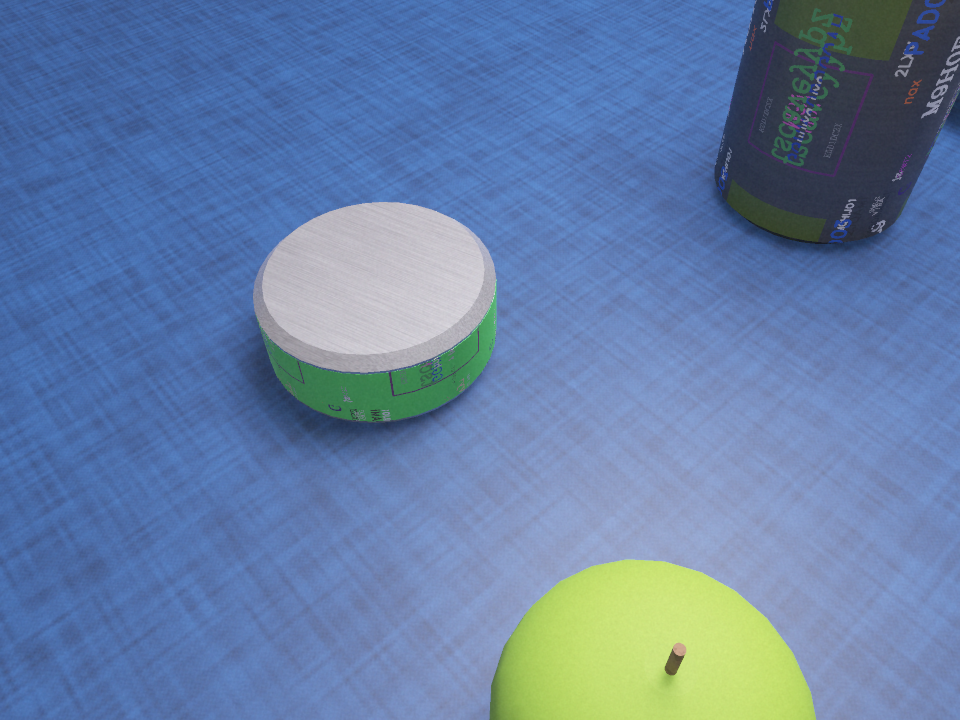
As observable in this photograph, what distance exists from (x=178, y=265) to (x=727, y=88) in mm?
286

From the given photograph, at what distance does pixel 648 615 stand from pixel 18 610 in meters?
0.187

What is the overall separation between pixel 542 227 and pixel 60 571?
22.2 cm

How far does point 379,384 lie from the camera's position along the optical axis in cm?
26.2

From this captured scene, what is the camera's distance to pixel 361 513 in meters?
0.259

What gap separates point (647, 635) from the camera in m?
0.164

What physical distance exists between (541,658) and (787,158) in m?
0.226

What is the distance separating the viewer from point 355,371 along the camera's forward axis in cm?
25.7

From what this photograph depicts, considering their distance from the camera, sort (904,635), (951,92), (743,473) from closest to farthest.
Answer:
(904,635), (743,473), (951,92)

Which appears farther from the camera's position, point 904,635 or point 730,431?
point 730,431

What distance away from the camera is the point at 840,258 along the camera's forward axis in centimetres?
33.3

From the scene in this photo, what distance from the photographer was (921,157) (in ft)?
1.018

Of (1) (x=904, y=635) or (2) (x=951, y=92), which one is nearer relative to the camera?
(1) (x=904, y=635)

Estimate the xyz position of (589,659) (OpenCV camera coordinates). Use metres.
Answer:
(0.022, 0.060, 0.163)

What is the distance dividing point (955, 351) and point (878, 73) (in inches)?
4.15

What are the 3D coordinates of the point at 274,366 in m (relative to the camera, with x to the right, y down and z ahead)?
(-0.072, 0.002, 0.285)

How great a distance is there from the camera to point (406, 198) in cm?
36.4

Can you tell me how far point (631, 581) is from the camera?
17.7cm

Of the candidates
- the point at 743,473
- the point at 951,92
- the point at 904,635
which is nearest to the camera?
the point at 904,635

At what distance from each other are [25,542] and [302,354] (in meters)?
0.104

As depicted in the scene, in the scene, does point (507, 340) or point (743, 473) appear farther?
point (507, 340)

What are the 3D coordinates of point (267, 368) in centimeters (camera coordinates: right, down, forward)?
(-7.9, 0.3, 29.9)

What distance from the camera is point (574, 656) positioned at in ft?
0.540
